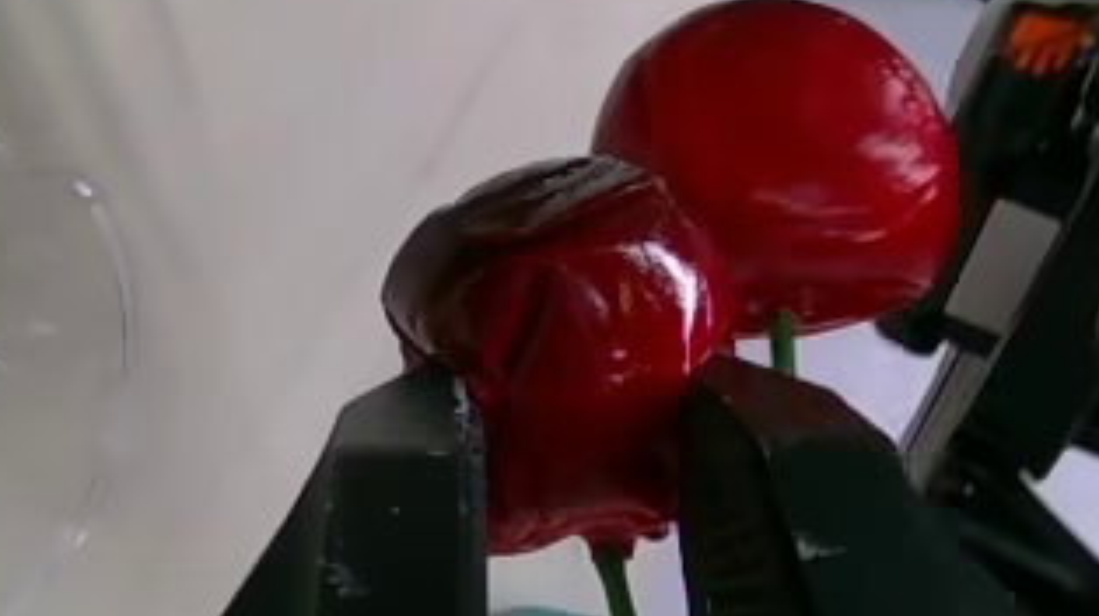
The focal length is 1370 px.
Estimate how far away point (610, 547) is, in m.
0.106
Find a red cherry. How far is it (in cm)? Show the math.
Pixel: (778, 110)
Opposite edges: (685, 17), (910, 303)
Apparent size = √((910 - 685)² + (303 - 17)²) = 364 px
Physical size ≈ 3.0 cm
Depth = focal length × physical size / apparent size = 1370 × 3.0 / 364 = 11.3 cm
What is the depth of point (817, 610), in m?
0.066
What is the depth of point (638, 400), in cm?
9.3
